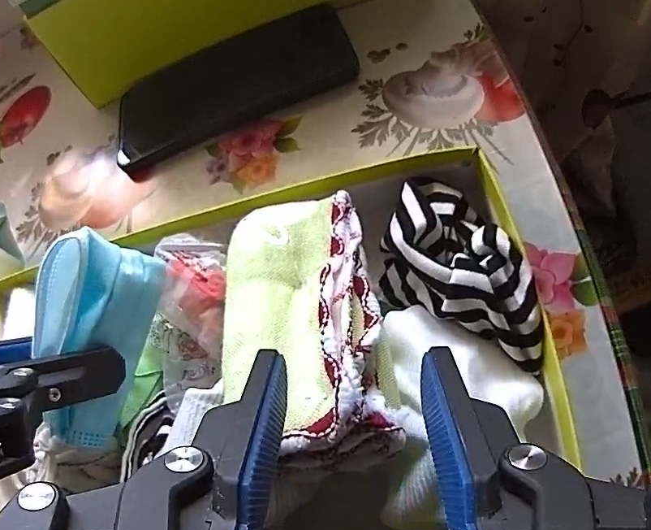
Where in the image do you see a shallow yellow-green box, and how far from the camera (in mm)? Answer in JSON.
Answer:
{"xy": [484, 170], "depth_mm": 200}

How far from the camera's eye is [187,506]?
0.247ft

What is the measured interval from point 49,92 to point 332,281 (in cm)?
35.9

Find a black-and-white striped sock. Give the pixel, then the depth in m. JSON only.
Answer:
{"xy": [455, 267], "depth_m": 0.174}

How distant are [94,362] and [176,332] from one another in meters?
0.043

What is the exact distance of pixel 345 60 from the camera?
27.5cm

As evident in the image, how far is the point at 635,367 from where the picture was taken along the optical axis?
0.444 m

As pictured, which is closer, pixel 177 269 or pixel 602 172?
pixel 177 269

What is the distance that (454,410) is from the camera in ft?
0.313

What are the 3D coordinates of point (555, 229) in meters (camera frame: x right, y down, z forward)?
(0.103, -0.015, 0.207)

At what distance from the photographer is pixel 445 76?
0.266 m

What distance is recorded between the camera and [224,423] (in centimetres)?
9.5

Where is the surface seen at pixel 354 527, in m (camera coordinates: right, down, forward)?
(0.010, 0.102, 0.176)

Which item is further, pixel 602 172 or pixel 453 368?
pixel 602 172

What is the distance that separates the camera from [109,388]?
0.174 m

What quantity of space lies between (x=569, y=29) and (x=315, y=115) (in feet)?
0.706

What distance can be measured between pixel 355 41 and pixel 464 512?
11.34 inches

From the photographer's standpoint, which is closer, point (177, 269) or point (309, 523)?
point (309, 523)

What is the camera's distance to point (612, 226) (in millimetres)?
422
